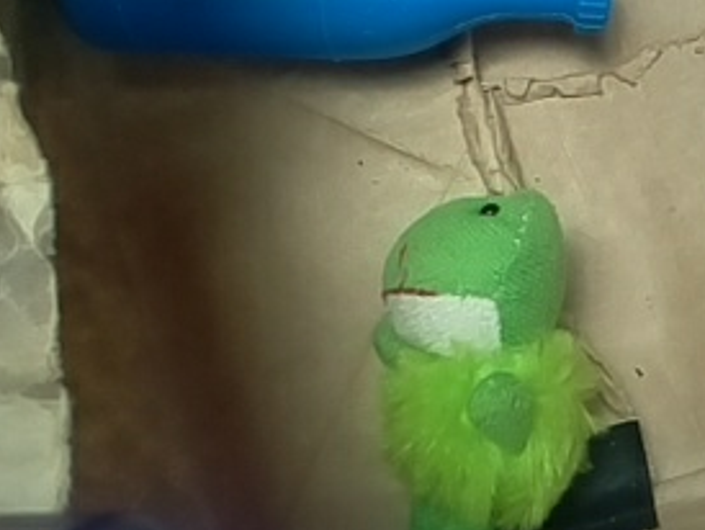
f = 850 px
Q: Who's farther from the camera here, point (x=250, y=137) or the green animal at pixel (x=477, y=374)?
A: Point (x=250, y=137).
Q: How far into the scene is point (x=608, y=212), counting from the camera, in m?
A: 0.185 meters.
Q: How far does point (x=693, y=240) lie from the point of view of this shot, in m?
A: 0.182 meters.
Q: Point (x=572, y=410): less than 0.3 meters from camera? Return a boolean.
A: True
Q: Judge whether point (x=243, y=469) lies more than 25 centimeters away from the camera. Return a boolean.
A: False
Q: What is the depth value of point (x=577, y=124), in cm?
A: 18.8 centimeters.
